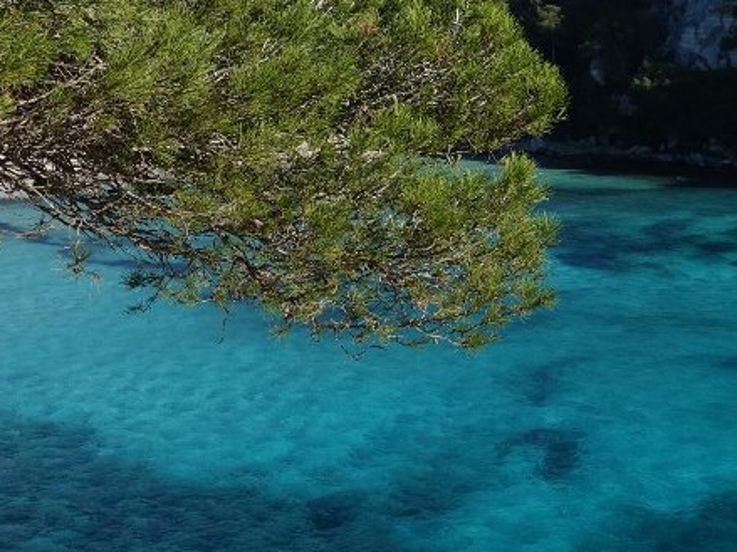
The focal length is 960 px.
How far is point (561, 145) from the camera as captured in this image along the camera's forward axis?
54.2 meters

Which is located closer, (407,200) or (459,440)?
(407,200)

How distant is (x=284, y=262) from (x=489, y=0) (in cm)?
260

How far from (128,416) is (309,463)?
4.15 m

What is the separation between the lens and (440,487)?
1557 centimetres

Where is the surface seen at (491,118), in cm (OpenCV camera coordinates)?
(97, -125, 745)

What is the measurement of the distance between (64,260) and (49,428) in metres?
12.6

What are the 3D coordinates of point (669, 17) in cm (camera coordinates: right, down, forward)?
(1694, -1467, 5152)

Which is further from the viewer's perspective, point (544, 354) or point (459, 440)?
point (544, 354)

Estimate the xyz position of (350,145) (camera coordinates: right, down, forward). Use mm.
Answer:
(-103, -934, 6898)

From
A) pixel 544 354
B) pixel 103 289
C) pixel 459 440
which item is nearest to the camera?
pixel 459 440

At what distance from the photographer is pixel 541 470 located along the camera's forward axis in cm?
1591

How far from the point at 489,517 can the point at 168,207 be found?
9088 millimetres

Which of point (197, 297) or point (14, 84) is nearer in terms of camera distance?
point (14, 84)

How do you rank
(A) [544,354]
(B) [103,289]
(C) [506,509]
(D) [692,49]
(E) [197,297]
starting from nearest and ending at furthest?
1. (E) [197,297]
2. (C) [506,509]
3. (A) [544,354]
4. (B) [103,289]
5. (D) [692,49]

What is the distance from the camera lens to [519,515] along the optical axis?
47.5 feet

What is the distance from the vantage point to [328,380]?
20755mm

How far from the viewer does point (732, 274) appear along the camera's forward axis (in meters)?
27.0

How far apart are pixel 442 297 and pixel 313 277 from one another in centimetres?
100

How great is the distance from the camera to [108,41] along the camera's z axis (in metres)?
5.68

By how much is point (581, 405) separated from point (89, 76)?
14.4m

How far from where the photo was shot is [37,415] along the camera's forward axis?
19.2 m

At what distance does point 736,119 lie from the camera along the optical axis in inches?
1866
